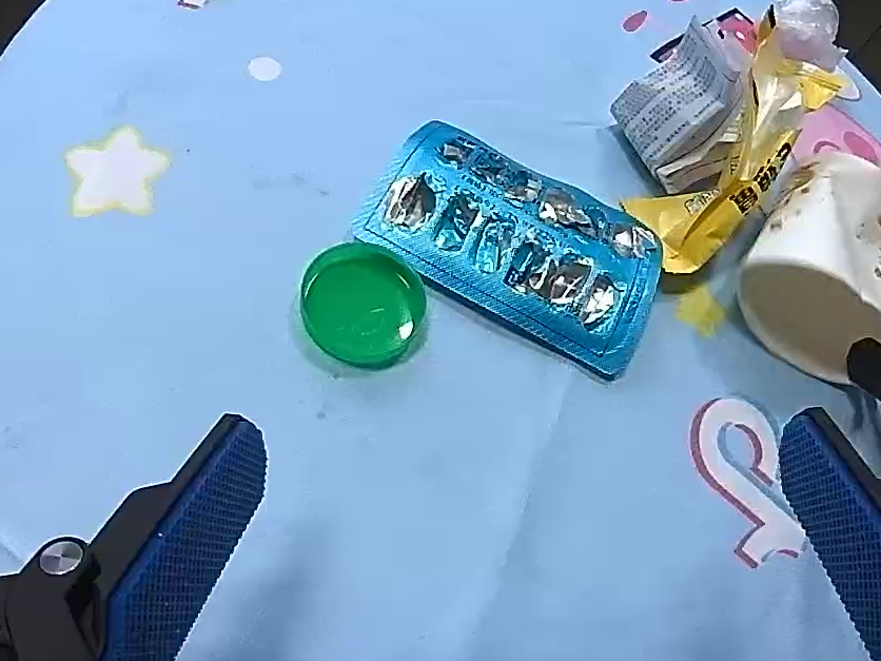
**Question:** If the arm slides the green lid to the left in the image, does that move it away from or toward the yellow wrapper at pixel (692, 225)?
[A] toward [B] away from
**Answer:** [B] away from

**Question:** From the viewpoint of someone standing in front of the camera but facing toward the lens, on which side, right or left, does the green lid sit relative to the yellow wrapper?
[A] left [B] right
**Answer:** [B] right

